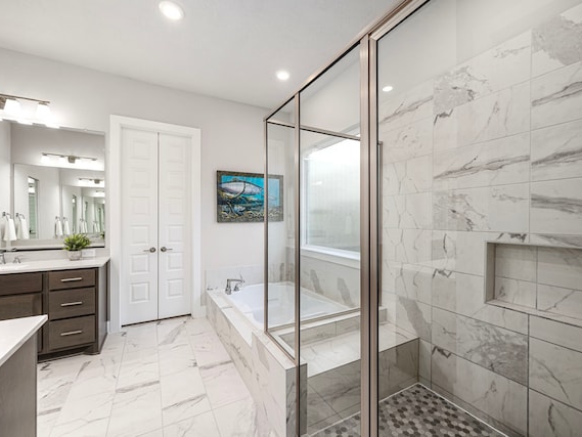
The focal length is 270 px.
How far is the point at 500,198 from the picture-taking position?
3.57 ft

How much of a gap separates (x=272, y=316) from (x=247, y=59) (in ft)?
7.87

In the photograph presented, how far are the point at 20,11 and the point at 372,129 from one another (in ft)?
9.30

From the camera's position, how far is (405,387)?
128 cm

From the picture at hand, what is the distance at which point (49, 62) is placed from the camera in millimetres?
2762

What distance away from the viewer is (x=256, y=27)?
222 centimetres

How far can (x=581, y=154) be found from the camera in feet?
2.39

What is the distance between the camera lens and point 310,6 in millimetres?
1981

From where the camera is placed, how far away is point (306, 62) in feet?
8.92

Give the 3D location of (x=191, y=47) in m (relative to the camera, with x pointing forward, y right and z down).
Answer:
(2.49, -0.90, -1.55)

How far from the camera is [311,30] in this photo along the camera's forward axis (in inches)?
88.1

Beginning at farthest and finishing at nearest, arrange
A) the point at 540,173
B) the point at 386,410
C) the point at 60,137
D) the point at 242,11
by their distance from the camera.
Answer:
1. the point at 60,137
2. the point at 242,11
3. the point at 386,410
4. the point at 540,173

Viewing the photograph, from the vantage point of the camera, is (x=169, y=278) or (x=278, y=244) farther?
(x=169, y=278)

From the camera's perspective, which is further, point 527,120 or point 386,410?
point 386,410

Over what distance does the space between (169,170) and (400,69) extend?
2.92m

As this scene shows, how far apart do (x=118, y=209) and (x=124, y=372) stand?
1.66 metres

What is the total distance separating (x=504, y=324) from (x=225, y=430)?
1603 millimetres

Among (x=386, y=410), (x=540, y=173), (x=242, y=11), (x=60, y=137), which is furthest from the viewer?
(x=60, y=137)

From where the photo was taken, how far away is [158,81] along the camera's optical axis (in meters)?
3.11

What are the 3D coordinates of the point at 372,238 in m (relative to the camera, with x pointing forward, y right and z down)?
(1.16, 0.36, 0.09)

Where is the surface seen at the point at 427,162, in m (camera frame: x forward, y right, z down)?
(1.31, 0.68, -0.28)

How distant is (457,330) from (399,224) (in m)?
0.57
